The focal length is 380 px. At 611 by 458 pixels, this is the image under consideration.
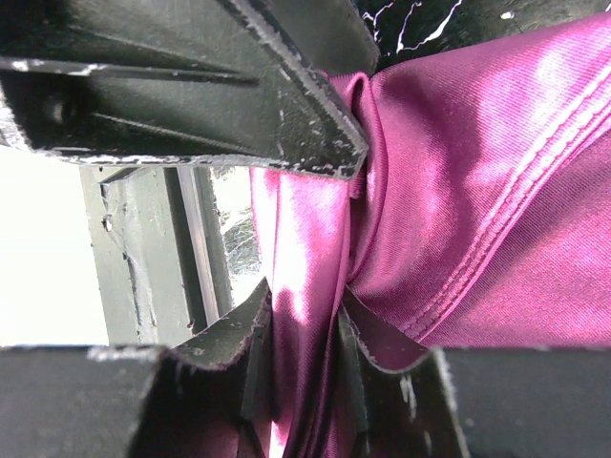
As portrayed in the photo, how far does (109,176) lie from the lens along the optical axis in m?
0.259

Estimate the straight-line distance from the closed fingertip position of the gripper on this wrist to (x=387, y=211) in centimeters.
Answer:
4.7

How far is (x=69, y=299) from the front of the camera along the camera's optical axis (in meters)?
0.351

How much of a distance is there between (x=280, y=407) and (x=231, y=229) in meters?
0.107

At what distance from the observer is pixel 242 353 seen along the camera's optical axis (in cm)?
7.2

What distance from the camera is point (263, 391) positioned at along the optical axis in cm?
9.5

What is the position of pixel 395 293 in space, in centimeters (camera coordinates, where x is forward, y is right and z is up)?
(12.4, 2.9, -2.0)

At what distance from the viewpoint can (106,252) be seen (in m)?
0.283

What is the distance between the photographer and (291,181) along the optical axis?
0.103 meters

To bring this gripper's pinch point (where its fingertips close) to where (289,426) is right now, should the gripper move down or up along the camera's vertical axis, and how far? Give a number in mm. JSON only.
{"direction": "down", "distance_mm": 36}

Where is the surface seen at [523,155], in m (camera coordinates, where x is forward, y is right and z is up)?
(0.095, 0.055, 0.020)

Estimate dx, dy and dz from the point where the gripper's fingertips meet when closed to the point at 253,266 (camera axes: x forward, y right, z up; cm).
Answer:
(3.8, -2.6, 0.3)

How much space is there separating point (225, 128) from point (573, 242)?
0.096 meters

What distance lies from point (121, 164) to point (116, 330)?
9.36 inches

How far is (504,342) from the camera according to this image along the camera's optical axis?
0.114 metres

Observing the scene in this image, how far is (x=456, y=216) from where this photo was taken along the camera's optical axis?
0.111 meters

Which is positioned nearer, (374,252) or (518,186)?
(518,186)

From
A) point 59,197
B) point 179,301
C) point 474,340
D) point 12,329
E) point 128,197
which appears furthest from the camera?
point 12,329

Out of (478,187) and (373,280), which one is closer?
(478,187)

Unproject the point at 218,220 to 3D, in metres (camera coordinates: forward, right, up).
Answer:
(0.202, -0.049, 0.007)

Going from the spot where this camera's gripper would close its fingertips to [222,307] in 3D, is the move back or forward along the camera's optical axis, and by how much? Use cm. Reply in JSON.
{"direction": "forward", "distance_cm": 6.2}

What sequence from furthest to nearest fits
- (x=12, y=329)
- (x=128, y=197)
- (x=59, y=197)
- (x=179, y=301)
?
(x=12, y=329)
(x=59, y=197)
(x=128, y=197)
(x=179, y=301)

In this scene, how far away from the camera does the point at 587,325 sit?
0.333ft

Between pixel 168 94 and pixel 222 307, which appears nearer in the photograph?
pixel 168 94

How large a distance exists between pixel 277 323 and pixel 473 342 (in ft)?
0.209

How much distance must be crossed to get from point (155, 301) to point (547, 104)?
238 millimetres

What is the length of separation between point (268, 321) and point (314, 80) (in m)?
0.062
